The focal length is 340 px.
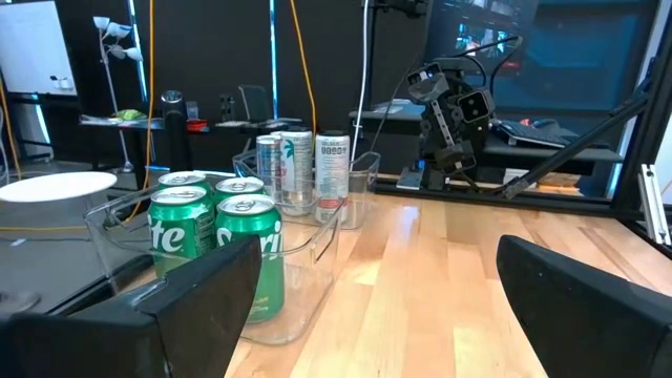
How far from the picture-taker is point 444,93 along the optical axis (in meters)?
0.562

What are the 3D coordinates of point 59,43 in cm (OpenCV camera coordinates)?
(-282.5, -151.5, 339.8)

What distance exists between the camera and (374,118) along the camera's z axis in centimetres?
115.2

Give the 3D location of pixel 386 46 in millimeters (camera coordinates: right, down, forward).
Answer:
(304, -933, 2154)

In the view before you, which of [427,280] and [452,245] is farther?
[452,245]

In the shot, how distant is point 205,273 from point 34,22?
477.5 cm

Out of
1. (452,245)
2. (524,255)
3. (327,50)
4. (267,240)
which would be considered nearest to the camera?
(524,255)

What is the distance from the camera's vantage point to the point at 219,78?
280.5 centimetres

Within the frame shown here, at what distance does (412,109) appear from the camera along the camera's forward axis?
1171 mm

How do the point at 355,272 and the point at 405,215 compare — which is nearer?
the point at 355,272

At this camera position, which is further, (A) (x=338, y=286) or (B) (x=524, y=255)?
(A) (x=338, y=286)

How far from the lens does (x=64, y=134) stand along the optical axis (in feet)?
12.558

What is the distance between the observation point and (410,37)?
210.1 cm

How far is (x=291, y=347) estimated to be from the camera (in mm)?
330

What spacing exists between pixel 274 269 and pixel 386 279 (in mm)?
182

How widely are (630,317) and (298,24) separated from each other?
2.853 m

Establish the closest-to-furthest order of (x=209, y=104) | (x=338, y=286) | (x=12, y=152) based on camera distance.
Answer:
(x=338, y=286), (x=209, y=104), (x=12, y=152)

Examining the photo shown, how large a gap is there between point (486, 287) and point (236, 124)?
223.6cm

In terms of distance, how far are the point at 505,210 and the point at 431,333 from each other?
442 mm

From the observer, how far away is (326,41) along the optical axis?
8.426 ft

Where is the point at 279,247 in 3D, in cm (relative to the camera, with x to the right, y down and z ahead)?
(-6.0, 5.5, 34.7)

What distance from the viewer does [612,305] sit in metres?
0.064

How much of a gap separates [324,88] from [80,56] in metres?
2.680
